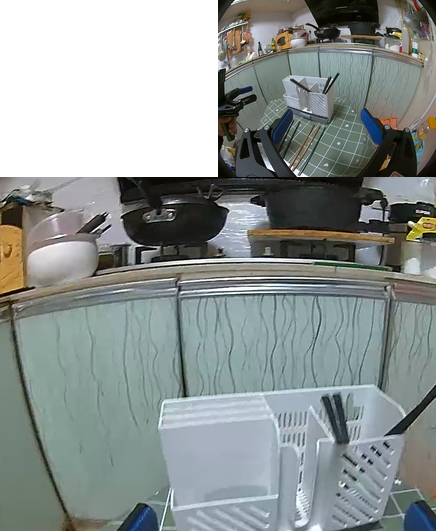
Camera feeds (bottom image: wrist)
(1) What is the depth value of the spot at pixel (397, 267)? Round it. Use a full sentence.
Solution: Seen from the camera, the spot at pixel (397, 267) lies at a depth of 94 cm.
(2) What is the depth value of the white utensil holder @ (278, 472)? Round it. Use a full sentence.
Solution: Seen from the camera, the white utensil holder @ (278, 472) lies at a depth of 28 cm.
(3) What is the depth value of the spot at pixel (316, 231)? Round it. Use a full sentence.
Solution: Seen from the camera, the spot at pixel (316, 231) lies at a depth of 79 cm.
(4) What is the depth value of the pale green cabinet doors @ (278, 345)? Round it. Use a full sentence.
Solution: Seen from the camera, the pale green cabinet doors @ (278, 345) lie at a depth of 69 cm.
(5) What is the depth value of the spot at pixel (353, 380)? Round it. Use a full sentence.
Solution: Seen from the camera, the spot at pixel (353, 380) lies at a depth of 69 cm.
